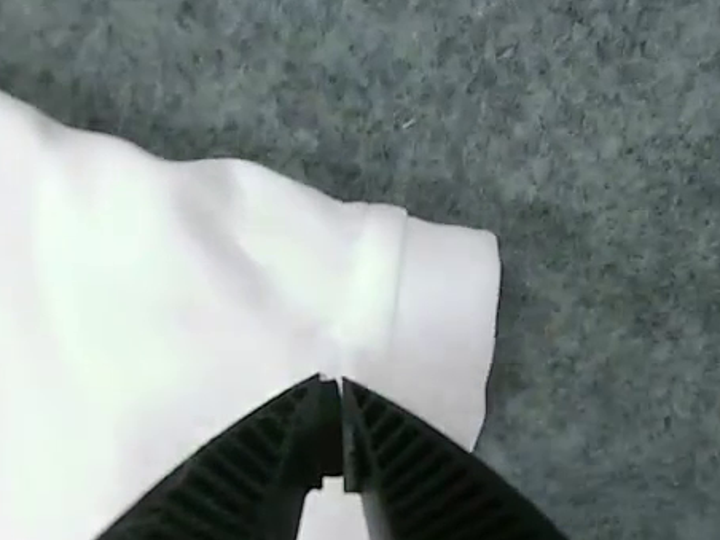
What's the range from the camera to the spot at (633,62)? Answer in a sentence.

Seen from the camera, the spot at (633,62) lies at a depth of 157 mm.

What's the distance from my viewpoint to the spot at (83,493)? Answer in a sentence.

Along the camera's viewing axis, the spot at (83,493) is 176 mm out.

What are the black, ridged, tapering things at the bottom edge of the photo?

Gripper fingers

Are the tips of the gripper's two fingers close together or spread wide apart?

The fingertips are close together.

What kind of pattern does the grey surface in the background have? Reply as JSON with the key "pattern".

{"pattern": "speckled"}

Tell me the distance from the viewpoint to the white shirt near (105,313). Answer in a sentence.

The white shirt near (105,313) has a depth from the camera of 165 mm.

